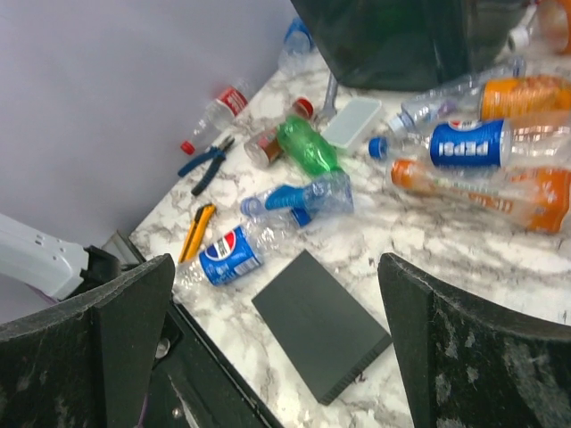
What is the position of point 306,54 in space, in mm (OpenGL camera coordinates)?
(42, 375, -807)

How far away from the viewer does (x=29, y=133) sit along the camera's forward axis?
2.055 ft

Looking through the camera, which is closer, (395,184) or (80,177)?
(395,184)

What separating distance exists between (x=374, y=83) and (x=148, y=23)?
0.46 m

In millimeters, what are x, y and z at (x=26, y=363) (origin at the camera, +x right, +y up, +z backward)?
(-51, -29, -67)

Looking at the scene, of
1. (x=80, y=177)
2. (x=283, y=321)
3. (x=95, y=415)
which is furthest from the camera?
(x=80, y=177)

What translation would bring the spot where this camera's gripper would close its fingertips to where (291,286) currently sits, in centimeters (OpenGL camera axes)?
(1.0, -6.8, -29.1)

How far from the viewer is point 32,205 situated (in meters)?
0.67

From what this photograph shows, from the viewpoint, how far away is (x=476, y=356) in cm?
7.1

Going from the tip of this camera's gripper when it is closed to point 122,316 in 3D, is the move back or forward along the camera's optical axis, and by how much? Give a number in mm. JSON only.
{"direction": "back", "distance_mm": 45}

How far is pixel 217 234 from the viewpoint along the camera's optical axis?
611 millimetres

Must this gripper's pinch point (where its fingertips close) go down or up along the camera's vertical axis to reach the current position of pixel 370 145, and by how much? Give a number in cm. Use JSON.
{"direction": "up", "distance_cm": 12.0}

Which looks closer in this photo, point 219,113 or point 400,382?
point 400,382

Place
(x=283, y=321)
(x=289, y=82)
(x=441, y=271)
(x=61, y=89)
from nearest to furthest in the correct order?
(x=441, y=271) → (x=283, y=321) → (x=61, y=89) → (x=289, y=82)

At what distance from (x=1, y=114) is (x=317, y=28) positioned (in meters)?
0.56

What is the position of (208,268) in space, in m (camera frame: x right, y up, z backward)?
(-0.114, -0.075, -0.500)

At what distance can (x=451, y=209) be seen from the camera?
418mm

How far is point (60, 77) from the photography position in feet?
2.06

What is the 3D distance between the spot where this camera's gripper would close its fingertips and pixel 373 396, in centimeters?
27.0

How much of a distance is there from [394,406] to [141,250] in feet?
1.83

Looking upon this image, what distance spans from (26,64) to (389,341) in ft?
2.35

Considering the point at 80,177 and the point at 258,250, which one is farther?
the point at 80,177

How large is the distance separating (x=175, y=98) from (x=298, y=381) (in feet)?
2.09

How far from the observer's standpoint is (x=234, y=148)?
29.32 inches

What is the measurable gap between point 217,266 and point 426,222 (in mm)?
287

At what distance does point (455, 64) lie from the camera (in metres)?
0.47

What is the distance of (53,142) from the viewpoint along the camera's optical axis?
65.3 cm
